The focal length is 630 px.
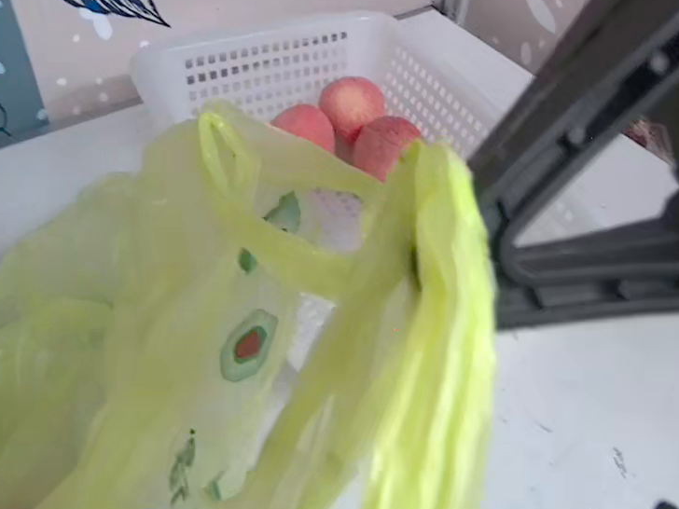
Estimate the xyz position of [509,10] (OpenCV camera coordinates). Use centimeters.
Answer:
(24.8, -33.1, 85.8)

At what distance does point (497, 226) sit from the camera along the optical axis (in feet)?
0.31

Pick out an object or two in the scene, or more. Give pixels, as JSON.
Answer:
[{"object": "yellow-green plastic bag", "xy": [131, 334]}]

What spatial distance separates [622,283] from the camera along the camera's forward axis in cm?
9.6

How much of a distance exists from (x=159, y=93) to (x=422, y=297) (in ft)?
1.57

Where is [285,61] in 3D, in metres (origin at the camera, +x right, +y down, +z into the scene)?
(-0.049, -0.174, 0.593)

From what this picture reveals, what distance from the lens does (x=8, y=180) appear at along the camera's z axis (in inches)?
22.13

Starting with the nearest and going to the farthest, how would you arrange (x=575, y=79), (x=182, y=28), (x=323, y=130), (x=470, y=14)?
1. (x=575, y=79)
2. (x=323, y=130)
3. (x=182, y=28)
4. (x=470, y=14)

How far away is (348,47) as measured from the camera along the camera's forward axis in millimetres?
620

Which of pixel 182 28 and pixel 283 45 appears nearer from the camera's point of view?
pixel 283 45

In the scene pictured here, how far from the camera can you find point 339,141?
0.60m

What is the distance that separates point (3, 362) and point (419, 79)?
410 mm

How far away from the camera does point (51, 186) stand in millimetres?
563

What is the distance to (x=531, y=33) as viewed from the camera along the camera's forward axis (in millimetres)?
846

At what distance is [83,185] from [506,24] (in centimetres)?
61.2

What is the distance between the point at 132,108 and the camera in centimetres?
64.5

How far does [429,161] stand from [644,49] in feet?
0.12

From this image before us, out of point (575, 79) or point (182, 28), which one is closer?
point (575, 79)
